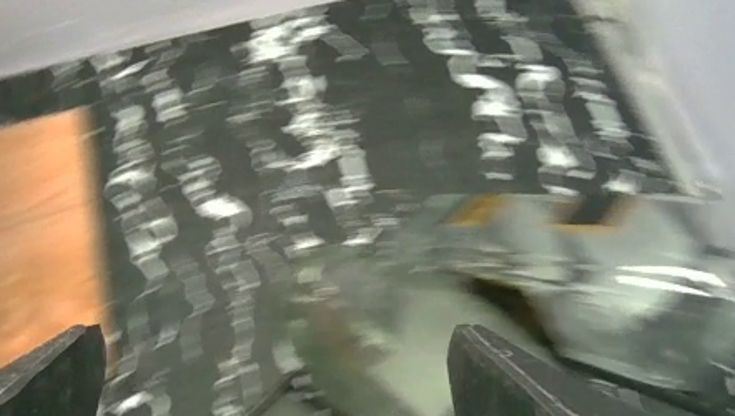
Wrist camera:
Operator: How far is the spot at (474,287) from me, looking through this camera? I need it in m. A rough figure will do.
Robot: Looks like 0.39 meters.
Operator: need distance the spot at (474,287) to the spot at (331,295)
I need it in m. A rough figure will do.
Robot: It comes to 0.13 meters.
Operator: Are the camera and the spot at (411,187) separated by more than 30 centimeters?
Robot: yep
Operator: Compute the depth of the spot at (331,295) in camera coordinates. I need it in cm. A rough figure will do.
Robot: I'd estimate 48 centimeters.
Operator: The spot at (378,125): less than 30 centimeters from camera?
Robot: nope
